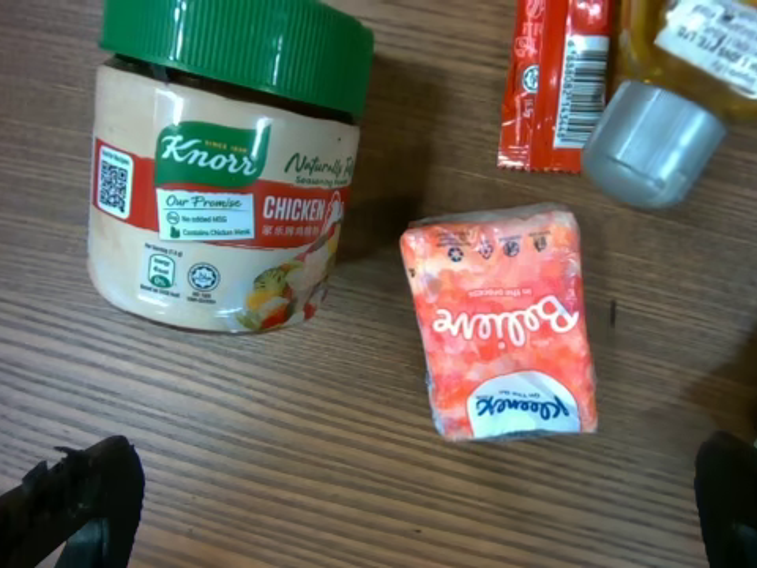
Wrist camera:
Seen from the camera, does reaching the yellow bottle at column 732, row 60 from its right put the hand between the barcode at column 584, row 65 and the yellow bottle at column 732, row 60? no
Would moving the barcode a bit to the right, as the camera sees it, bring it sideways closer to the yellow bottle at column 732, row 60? yes
